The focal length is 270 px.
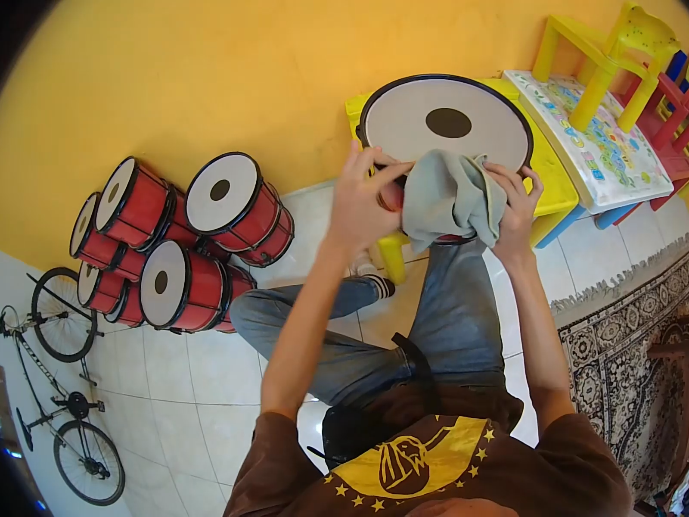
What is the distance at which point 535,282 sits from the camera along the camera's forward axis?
29.5 cm

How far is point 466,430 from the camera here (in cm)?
24.1

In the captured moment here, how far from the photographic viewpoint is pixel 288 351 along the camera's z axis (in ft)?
1.08

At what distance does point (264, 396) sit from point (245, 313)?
27.3 cm

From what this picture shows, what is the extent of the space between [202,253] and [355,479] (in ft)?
2.52

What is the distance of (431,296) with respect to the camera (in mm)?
566

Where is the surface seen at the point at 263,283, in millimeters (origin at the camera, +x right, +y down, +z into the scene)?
(-305, 92, 965)

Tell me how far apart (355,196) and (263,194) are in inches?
22.06

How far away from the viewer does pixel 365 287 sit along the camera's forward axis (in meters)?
0.75

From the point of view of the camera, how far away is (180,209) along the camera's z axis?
2.266 feet

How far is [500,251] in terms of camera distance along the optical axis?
30.2 centimetres

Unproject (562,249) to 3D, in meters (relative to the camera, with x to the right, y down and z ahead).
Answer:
(0.789, -0.040, 0.723)

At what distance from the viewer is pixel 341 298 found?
725 millimetres

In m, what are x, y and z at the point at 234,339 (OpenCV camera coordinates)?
(-0.424, 0.303, 0.917)

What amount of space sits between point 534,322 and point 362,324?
0.60 meters

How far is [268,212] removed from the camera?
2.636 feet

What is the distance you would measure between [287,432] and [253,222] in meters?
0.62
